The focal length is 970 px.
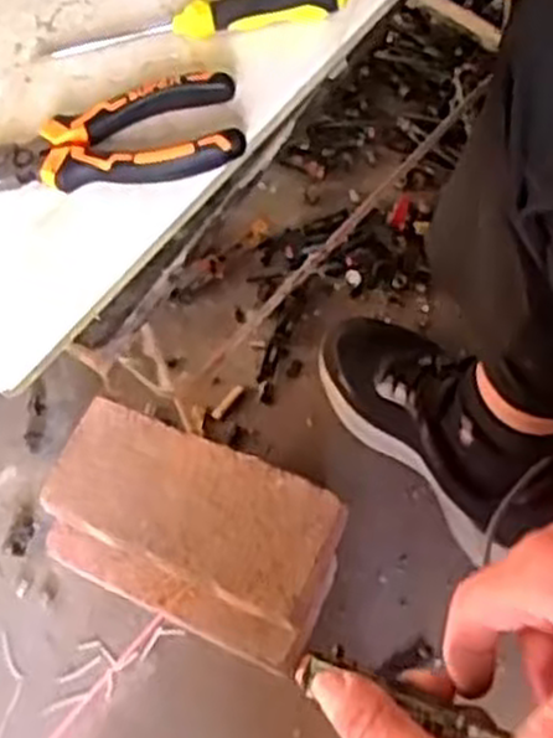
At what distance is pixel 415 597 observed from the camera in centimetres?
78.2

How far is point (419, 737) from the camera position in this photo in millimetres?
364

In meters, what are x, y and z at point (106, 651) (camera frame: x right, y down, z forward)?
(-0.138, 0.226, 0.792)

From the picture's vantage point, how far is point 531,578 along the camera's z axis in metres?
0.35

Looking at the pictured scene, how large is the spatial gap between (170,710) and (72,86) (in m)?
0.50

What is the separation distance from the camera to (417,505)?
0.82m

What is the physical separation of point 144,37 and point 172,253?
0.12m

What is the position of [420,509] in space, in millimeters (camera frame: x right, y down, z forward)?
(117, 113, 814)

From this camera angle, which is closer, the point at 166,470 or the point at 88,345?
the point at 88,345

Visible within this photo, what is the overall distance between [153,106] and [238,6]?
68mm

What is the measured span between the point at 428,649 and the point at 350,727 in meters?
0.40

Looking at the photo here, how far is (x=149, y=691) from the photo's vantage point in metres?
0.78

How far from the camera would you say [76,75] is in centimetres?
47.3

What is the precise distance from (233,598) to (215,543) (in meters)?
0.04

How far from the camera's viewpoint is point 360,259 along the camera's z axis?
89.6cm

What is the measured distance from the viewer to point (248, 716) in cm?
75.8

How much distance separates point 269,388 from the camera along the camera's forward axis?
874 mm

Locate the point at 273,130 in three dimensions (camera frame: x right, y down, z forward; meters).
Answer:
(-0.002, -0.115, 0.461)

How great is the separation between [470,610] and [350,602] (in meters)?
0.42

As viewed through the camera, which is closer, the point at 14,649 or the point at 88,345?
the point at 88,345
